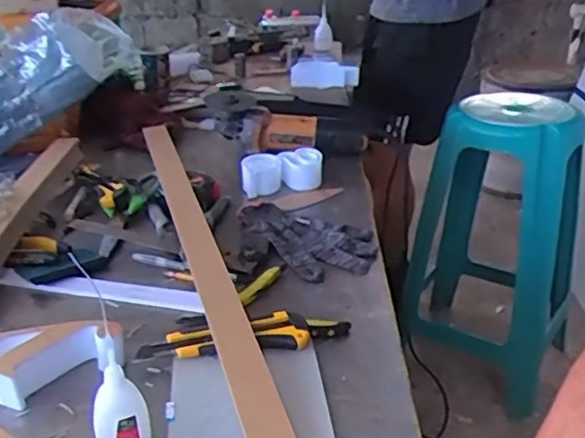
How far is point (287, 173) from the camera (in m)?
0.984
